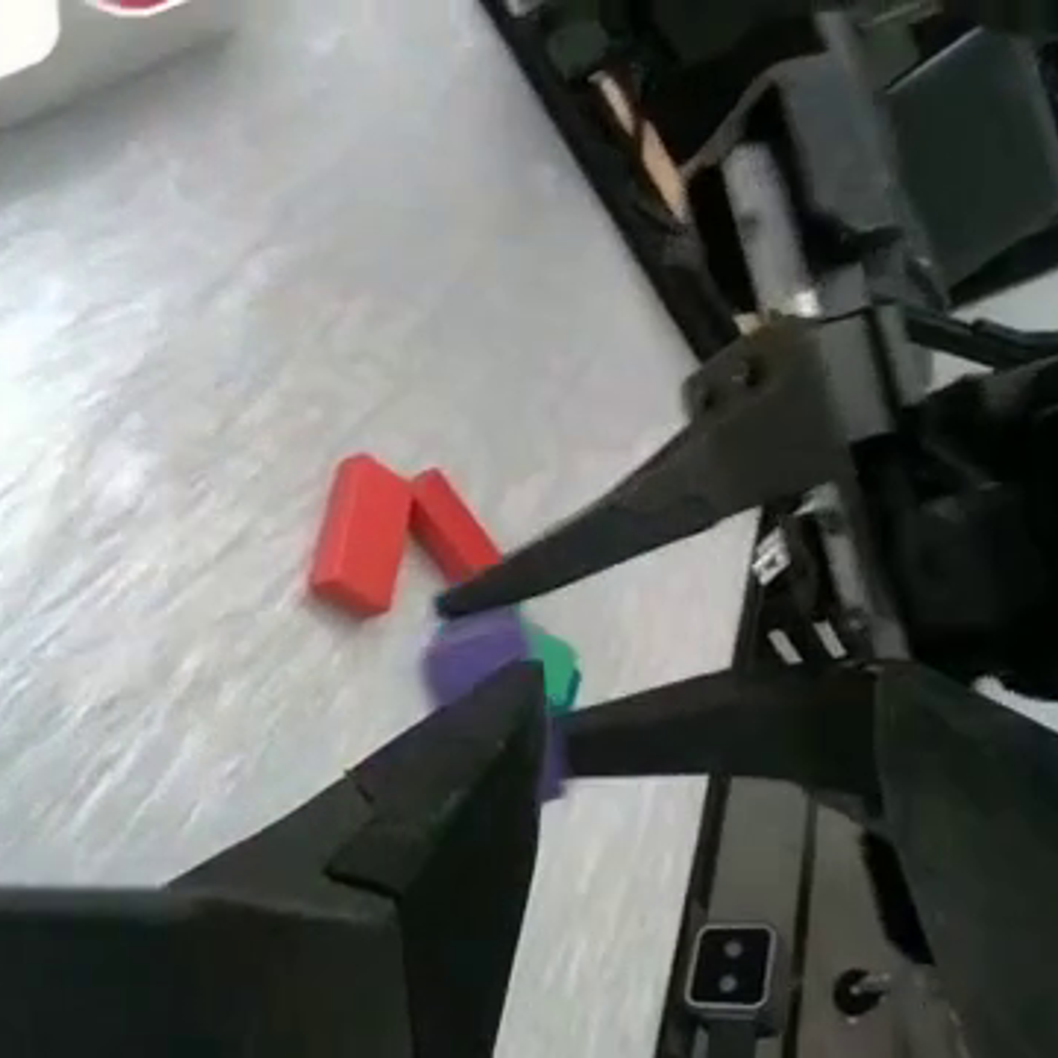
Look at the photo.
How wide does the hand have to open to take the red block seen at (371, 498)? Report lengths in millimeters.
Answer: 32
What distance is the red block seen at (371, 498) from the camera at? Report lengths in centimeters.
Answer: 37.9
